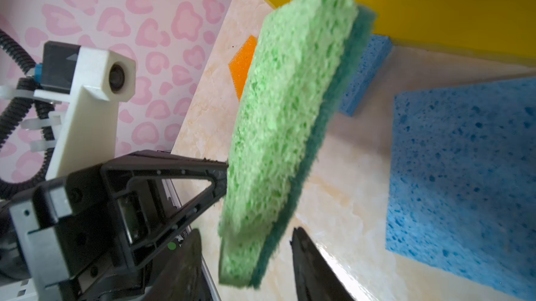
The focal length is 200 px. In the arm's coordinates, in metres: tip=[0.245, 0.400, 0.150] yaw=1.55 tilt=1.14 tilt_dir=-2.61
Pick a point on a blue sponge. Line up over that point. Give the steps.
Blue sponge: pixel (462, 206)
Where the gripper would land: (243, 239)
Offset right in the picture ≈ 0.069 m
Offset up in the picture ≈ 0.014 m
Picture right, in the arm's axes = (cos(yaw), sin(yaw)) = (cos(1.55), sin(1.55)) = (0.021, 1.000)
Picture up, in the arm's axes = (-sin(yaw), cos(yaw)) = (-1.000, 0.021)
Move = offset right × picture right + offset up × picture up = 0.069 × (0.021, 1.000) + 0.014 × (-1.000, 0.021) = (-0.013, 0.069) m
Target = tip + move = (0.245, 0.400) + (-0.013, 0.069) = (0.232, 0.469) m
Distance to move = √((-0.013)² + 0.069²) = 0.070 m
Lined up before moving (within 0.02 m)? 0.070 ≥ 0.02, so no
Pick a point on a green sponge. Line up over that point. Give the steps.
Green sponge: pixel (314, 37)
Where the gripper would land: (243, 239)
Offset right in the picture ≈ 0.060 m
Offset up in the picture ≈ 0.053 m
Picture right, in the arm's axes = (cos(yaw), sin(yaw)) = (cos(1.55), sin(1.55)) = (0.021, 1.000)
Picture up, in the arm's axes = (-sin(yaw), cos(yaw)) = (-1.000, 0.021)
Move = offset right × picture right + offset up × picture up = 0.060 × (0.021, 1.000) + 0.053 × (-1.000, 0.021) = (-0.052, 0.061) m
Target = tip + move = (0.245, 0.400) + (-0.052, 0.061) = (0.193, 0.461) m
Distance to move = √((-0.052)² + 0.061²) = 0.080 m
Lined up before moving (within 0.02 m)? 0.080 ≥ 0.02, so no
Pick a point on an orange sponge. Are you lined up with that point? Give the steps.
Orange sponge: pixel (240, 65)
Where the gripper would land: (243, 239)
Offset right in the picture ≈ -0.140 m
Offset up in the picture ≈ 0.242 m
Picture right, in the arm's axes = (cos(yaw), sin(yaw)) = (cos(1.55), sin(1.55)) = (0.021, 1.000)
Picture up, in the arm's axes = (-sin(yaw), cos(yaw)) = (-1.000, 0.021)
Move = offset right × picture right + offset up × picture up = -0.140 × (0.021, 1.000) + 0.242 × (-1.000, 0.021) = (-0.245, -0.135) m
Target = tip + move = (0.245, 0.400) + (-0.245, -0.135) = (0.000, 0.265) m
Distance to move = √((-0.245)² + (-0.135)²) = 0.280 m
Lined up (within 0.02 m)? 0.280 ≥ 0.02, so no
